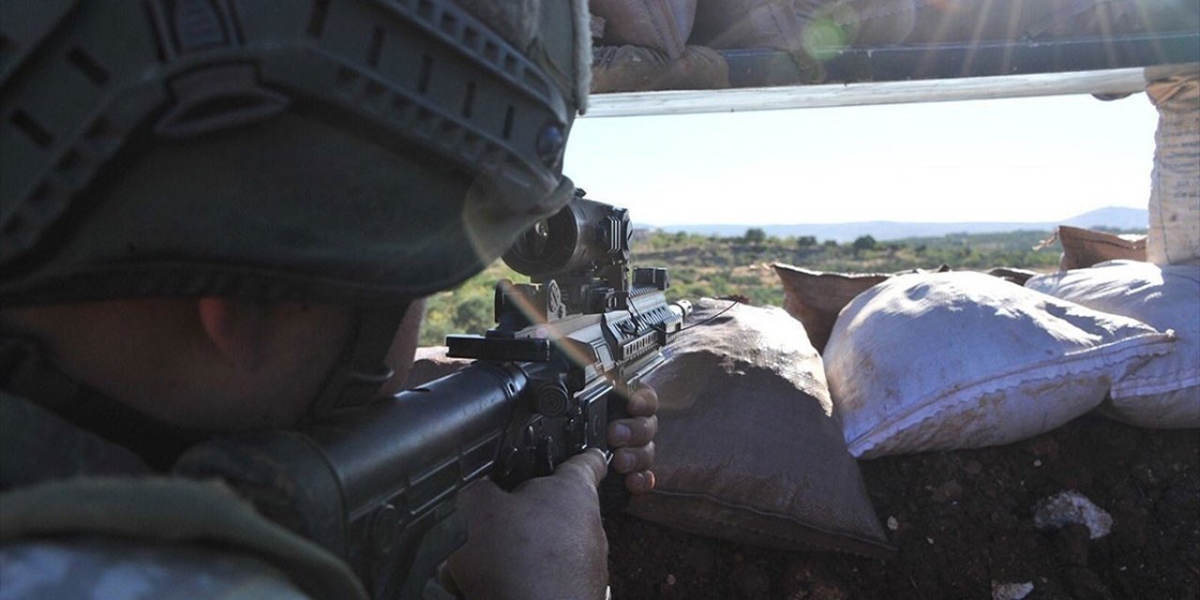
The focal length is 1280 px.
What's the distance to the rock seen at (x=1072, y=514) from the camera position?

about 188 cm

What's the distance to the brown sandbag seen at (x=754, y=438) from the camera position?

about 185 cm

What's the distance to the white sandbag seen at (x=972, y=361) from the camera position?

about 186 cm

